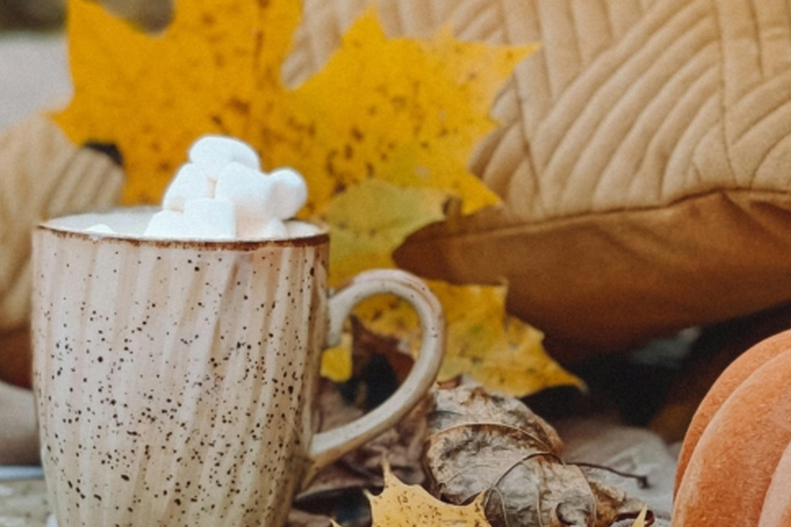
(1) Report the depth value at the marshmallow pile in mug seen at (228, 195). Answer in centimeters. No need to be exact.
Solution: 65 cm.
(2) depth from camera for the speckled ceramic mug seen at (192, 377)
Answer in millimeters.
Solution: 631 mm.
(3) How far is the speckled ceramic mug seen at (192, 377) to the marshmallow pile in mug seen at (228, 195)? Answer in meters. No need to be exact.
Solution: 0.05 m.
